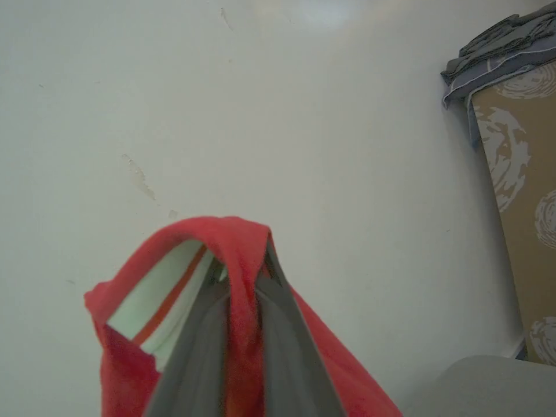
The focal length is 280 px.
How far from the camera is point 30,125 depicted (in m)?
0.377

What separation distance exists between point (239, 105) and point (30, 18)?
0.344 m

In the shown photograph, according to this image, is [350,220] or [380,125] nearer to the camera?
[350,220]

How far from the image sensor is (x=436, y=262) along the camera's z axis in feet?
2.637

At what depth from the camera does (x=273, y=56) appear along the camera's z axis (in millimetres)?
598

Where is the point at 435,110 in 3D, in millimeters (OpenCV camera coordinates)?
(458, -284, 868)

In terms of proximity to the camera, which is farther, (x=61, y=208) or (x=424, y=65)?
(x=424, y=65)

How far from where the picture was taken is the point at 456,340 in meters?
0.800

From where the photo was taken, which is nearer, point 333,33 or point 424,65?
point 333,33

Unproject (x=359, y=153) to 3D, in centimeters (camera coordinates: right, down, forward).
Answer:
(19.4, -13.1, 69.9)

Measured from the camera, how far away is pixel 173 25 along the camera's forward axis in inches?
19.46

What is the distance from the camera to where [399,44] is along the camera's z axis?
813 millimetres

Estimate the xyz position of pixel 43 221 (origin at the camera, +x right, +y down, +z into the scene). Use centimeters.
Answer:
(-33.4, 1.8, 37.3)

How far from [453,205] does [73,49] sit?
3.203 feet

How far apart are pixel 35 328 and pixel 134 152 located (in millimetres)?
295

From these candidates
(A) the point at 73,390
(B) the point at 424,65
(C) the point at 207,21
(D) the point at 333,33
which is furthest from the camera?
(B) the point at 424,65

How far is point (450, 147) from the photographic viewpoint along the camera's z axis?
88.8 cm

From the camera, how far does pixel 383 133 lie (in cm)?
74.8

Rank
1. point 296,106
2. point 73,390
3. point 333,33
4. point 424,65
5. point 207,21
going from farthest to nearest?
point 424,65, point 333,33, point 296,106, point 207,21, point 73,390

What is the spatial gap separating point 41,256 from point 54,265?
2.2cm

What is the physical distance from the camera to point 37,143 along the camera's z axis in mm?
379

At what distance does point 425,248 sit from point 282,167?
18.82 inches

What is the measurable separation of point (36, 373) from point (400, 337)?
0.731 metres
